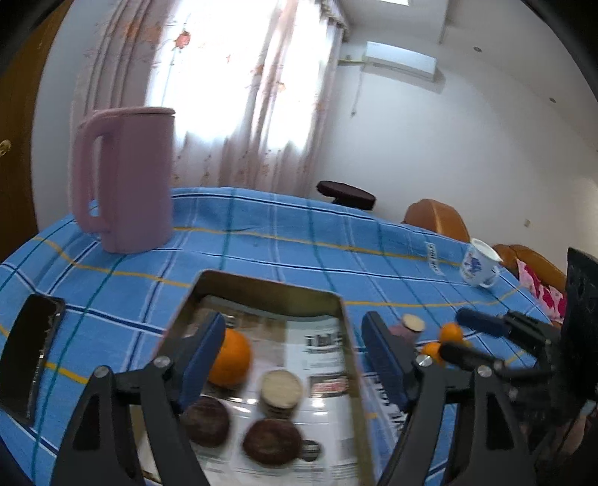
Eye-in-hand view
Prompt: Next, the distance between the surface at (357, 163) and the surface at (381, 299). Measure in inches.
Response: 95.9

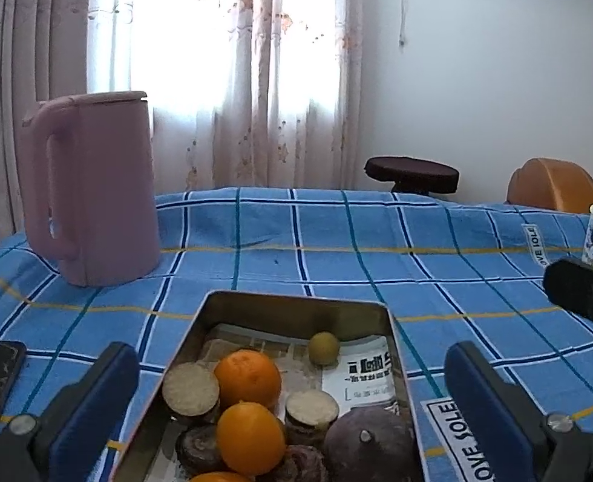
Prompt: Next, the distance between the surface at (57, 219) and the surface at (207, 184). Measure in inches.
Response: 42.7

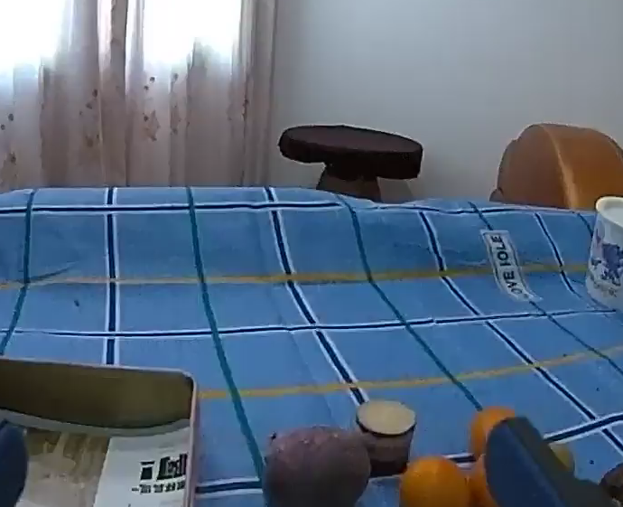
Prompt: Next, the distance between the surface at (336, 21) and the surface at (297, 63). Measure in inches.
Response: 11.5

